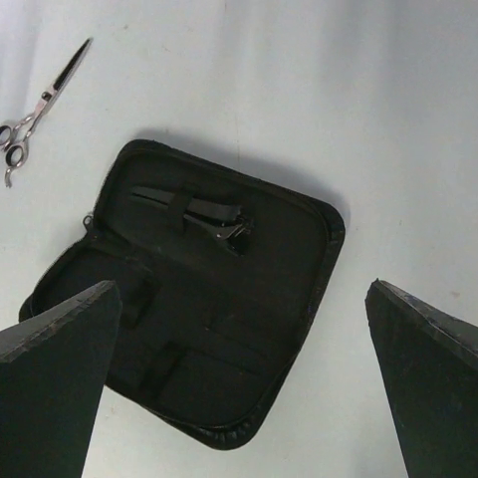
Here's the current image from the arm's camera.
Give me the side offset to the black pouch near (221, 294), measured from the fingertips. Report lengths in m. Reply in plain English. Approximately 0.017 m to the left.
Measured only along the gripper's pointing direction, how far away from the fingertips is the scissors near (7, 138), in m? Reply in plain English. I'd say 0.274 m.
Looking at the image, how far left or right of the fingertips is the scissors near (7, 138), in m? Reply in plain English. About 0.242 m to the left, I think.
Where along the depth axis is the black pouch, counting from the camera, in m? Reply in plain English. The camera is 0.328 m from the black pouch.
